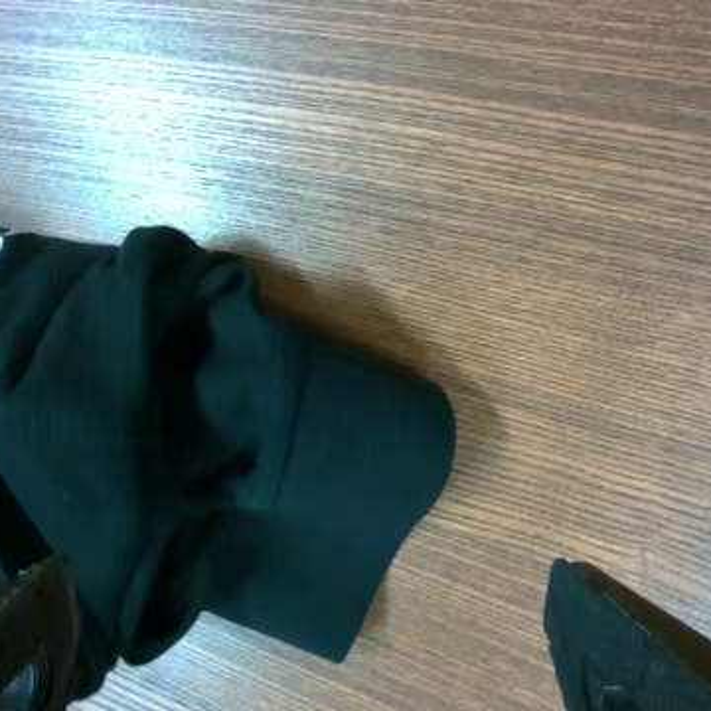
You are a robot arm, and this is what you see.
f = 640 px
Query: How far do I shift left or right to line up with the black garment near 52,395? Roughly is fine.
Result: Estimate: 90 millimeters left.
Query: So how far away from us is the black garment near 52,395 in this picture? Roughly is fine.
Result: 209 millimeters or so.
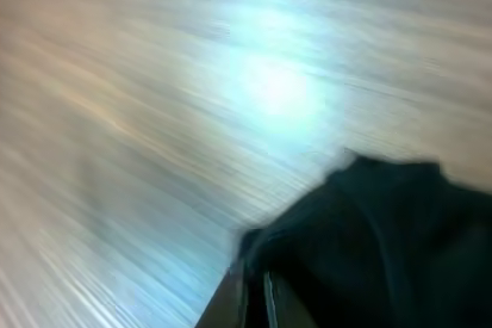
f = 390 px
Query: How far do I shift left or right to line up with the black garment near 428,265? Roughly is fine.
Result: Estimate: 83 millimeters right.
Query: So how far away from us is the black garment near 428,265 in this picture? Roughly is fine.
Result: 195 millimeters or so.
